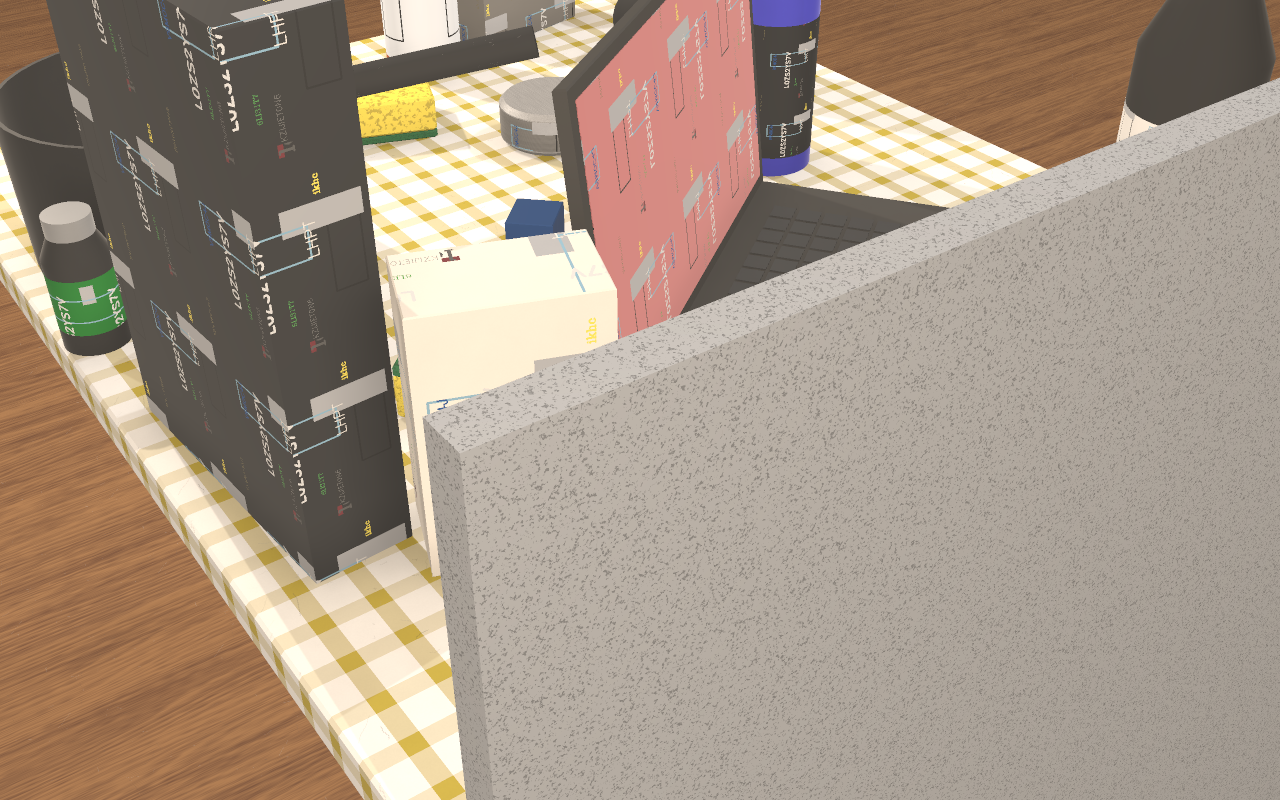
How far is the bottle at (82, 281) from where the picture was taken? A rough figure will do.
About 858 mm
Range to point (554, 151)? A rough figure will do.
About 1115 mm
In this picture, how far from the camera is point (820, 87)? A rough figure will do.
About 1232 mm
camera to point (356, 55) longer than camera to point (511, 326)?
Yes
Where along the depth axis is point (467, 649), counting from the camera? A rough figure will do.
About 414 mm
